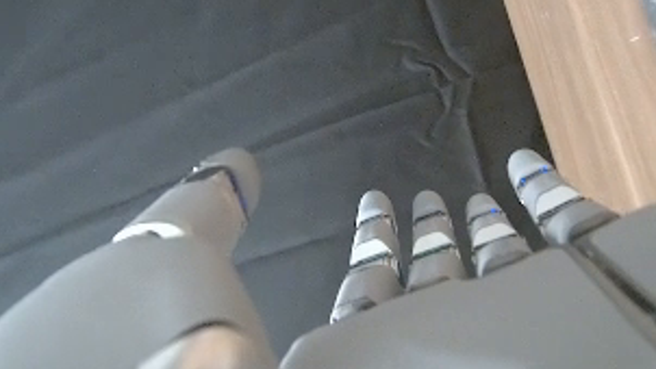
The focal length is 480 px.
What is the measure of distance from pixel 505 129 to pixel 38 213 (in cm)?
54.0

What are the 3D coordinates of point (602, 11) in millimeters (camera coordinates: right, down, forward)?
(170, -98, 282)

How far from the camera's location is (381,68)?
51.3cm

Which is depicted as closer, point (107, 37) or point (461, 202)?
point (461, 202)

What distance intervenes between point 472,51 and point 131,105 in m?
0.396

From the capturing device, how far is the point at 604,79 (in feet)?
1.003

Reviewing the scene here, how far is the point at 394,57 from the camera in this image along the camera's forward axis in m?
0.512

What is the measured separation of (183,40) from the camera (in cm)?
58.1

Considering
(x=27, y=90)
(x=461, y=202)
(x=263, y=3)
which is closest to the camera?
(x=461, y=202)

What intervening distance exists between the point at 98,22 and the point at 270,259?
35.7cm

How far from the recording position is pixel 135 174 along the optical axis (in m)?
0.571

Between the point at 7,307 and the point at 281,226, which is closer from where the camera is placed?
the point at 281,226

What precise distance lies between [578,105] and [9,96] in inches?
25.89

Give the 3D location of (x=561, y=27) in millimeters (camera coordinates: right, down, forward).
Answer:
(181, -112, 356)

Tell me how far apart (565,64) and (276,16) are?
32.0 cm

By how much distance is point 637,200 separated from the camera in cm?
30.9

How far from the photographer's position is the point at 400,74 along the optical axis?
0.508 meters

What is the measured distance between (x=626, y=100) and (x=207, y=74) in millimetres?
433

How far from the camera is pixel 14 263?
59.6 centimetres

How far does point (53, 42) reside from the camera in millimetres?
634

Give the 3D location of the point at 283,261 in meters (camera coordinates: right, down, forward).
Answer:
(-0.044, 0.074, 0.513)

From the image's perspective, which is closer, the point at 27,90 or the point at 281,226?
the point at 281,226

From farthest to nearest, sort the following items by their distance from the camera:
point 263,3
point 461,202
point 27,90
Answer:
1. point 27,90
2. point 263,3
3. point 461,202
